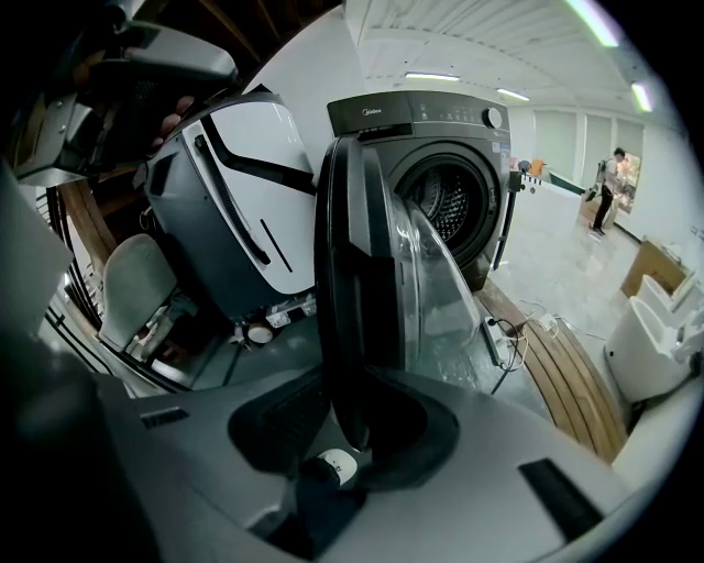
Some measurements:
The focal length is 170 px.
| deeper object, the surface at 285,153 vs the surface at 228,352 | the surface at 228,352 |
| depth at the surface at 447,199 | 0.518 m |
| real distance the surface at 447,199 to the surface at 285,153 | 0.604 m |
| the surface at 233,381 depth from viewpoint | 0.706 m |
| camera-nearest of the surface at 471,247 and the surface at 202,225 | the surface at 202,225 |
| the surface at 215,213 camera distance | 0.458 m |
